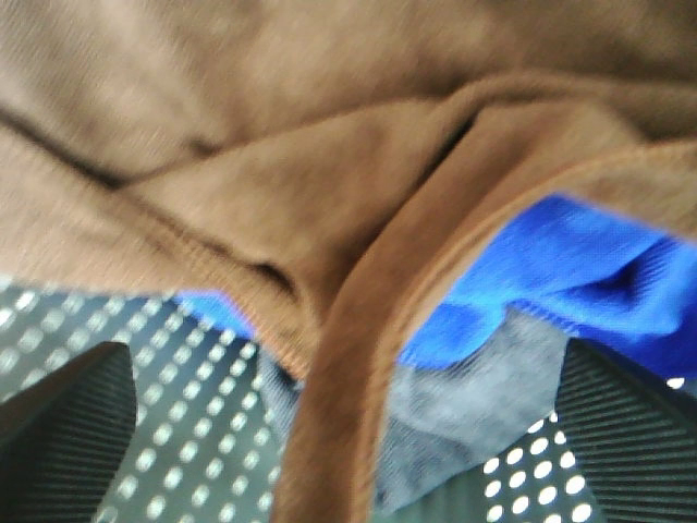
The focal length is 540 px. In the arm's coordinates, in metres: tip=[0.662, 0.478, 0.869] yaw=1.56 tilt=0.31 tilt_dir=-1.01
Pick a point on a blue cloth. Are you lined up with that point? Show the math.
Blue cloth: pixel (567, 271)
Spot straight below the gripper: (346, 379)
Offset right in the picture ≈ 0.052 m
Offset up in the picture ≈ 0.003 m
Picture right, in the arm's axes = (cos(yaw), sin(yaw)) = (cos(1.56), sin(1.56)) = (0.011, 1.000)
Picture up, in the arm's axes = (-sin(yaw), cos(yaw)) = (-1.000, 0.011)
Move = offset right × picture right + offset up × picture up = 0.052 × (0.011, 1.000) + 0.003 × (-1.000, 0.011) = (-0.002, 0.052) m
Goal = tip + move = (0.662, 0.478) + (-0.002, 0.052) = (0.660, 0.530) m
Distance to move = √((-0.002)² + 0.052²) = 0.052 m
Lined up (within 0.02 m)? 0.052 ≥ 0.02, so no
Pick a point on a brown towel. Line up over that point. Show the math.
Brown towel: pixel (273, 165)
Spot straight below the gripper: (346, 379)
Offset right in the picture ≈ -0.040 m
Offset up in the picture ≈ 0.022 m
Picture right, in the arm's axes = (cos(yaw), sin(yaw)) = (cos(1.56), sin(1.56)) = (0.011, 1.000)
Picture up, in the arm's axes = (-sin(yaw), cos(yaw)) = (-1.000, 0.011)
Move = offset right × picture right + offset up × picture up = -0.040 × (0.011, 1.000) + 0.022 × (-1.000, 0.011) = (-0.022, -0.040) m
Goal = tip + move = (0.662, 0.478) + (-0.022, -0.040) = (0.640, 0.438) m
Distance to move = √((-0.022)² + (-0.040)²) = 0.046 m
Already lined up (within 0.02 m)? 0.046 ≥ 0.02, so no
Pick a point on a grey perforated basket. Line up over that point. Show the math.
Grey perforated basket: pixel (185, 435)
Spot straight below the gripper: (346, 379)
Offset right in the picture ≈ -0.062 m
Offset up in the picture ≈ -0.070 m
Picture right, in the arm's axes = (cos(yaw), sin(yaw)) = (cos(1.56), sin(1.56)) = (0.011, 1.000)
Picture up, in the arm's axes = (-sin(yaw), cos(yaw)) = (-1.000, 0.011)
Move = offset right × picture right + offset up × picture up = -0.062 × (0.011, 1.000) + (-0.070) × (-1.000, 0.011) = (0.069, -0.063) m
Goal = tip + move = (0.662, 0.478) + (0.069, -0.063) = (0.731, 0.415) m
Distance to move = √(0.069² + (-0.063)²) = 0.093 m
Already lined up (within 0.02 m)? 0.093 ≥ 0.02, so no
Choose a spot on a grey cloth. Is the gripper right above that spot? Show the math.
Grey cloth: pixel (478, 393)
Spot straight below the gripper: (346, 379)
Offset right in the picture ≈ 0.035 m
Offset up in the picture ≈ -0.057 m
Picture right, in the arm's axes = (cos(yaw), sin(yaw)) = (cos(1.56), sin(1.56)) = (0.011, 1.000)
Picture up, in the arm's axes = (-sin(yaw), cos(yaw)) = (-1.000, 0.011)
Move = offset right × picture right + offset up × picture up = 0.035 × (0.011, 1.000) + (-0.057) × (-1.000, 0.011) = (0.057, 0.034) m
Goal = tip + move = (0.662, 0.478) + (0.057, 0.034) = (0.719, 0.512) m
Distance to move = √(0.057² + 0.034²) = 0.066 m
Lined up (within 0.02 m)? 0.066 ≥ 0.02, so no
